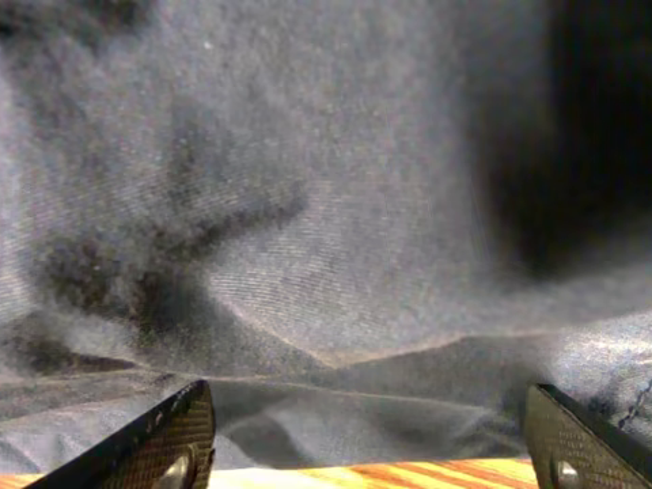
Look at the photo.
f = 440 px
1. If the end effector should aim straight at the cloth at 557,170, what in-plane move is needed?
Right 29 millimeters and up 52 millimeters.
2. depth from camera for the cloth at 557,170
72 millimeters.
